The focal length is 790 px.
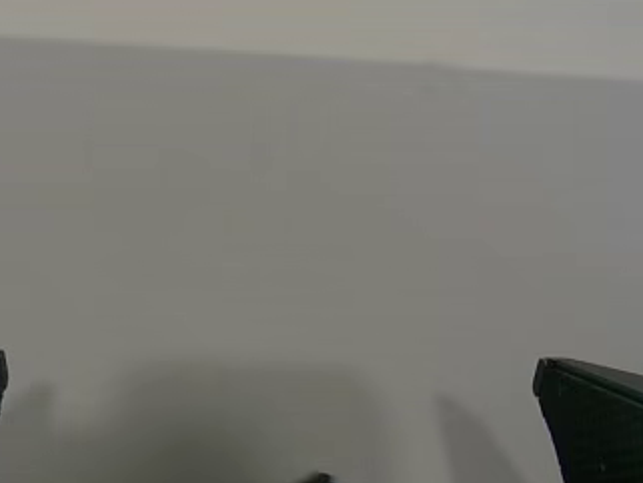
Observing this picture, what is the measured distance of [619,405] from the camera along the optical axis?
87mm

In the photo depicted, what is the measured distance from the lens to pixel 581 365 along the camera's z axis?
0.101 m

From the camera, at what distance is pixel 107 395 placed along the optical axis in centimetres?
12.5

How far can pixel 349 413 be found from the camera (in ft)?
0.433
